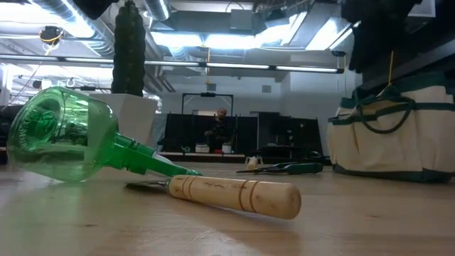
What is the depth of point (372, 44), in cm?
39.7
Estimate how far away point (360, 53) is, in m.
0.42
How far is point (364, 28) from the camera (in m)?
0.40
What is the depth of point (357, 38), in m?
0.42
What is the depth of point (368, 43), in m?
0.40
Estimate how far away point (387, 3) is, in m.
0.39
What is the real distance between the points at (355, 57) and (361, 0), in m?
0.10
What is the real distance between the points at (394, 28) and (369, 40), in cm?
6.0
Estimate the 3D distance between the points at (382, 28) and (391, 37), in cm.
7.0
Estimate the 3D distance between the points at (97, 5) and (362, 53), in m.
0.47
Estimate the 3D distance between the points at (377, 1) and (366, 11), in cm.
8.7
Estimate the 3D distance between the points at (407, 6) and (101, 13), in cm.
50.9
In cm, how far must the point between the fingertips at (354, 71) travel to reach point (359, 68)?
1.6
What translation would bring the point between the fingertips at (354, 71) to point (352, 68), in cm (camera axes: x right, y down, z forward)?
-1.2, -0.2, -1.5
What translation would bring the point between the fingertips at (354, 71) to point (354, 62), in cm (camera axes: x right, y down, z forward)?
-1.1, -1.1, -2.1
